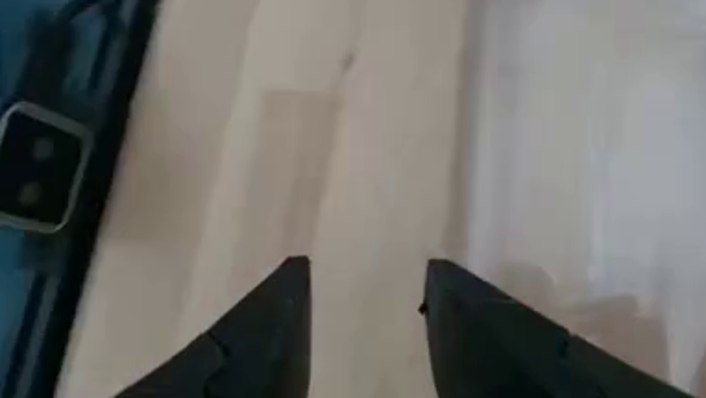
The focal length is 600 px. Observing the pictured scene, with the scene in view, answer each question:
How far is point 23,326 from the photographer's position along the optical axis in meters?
0.244

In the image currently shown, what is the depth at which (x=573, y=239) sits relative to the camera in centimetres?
20.7

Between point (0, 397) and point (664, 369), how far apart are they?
25.0 cm

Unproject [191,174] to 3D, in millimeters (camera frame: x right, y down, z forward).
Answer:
(-67, -10, 243)

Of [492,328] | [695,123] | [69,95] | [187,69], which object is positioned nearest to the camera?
[492,328]

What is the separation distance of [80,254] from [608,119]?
21.1 centimetres

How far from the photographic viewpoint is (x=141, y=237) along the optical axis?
24.3 cm

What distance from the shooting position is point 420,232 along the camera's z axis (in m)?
0.219

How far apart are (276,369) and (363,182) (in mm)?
163

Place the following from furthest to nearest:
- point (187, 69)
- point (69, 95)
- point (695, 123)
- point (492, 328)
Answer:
point (187, 69) → point (69, 95) → point (695, 123) → point (492, 328)

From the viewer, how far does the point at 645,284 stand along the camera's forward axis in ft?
0.657

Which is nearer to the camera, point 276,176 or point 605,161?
point 605,161

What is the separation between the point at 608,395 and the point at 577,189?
157mm

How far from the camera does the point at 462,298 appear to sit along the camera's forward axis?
87mm

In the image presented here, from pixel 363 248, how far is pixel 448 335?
0.129 metres

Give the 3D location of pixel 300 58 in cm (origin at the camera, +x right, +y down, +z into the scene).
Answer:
(-2.2, -5.7, 24.1)

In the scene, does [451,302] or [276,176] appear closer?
[451,302]

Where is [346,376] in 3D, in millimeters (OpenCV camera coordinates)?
(-3, 63, 216)

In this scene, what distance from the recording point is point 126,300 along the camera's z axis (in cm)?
24.0

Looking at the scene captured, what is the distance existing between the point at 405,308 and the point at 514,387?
0.145 m

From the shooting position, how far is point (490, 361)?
3.08 inches

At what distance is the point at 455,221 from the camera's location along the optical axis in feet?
0.712

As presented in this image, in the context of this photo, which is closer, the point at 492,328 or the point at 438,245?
the point at 492,328
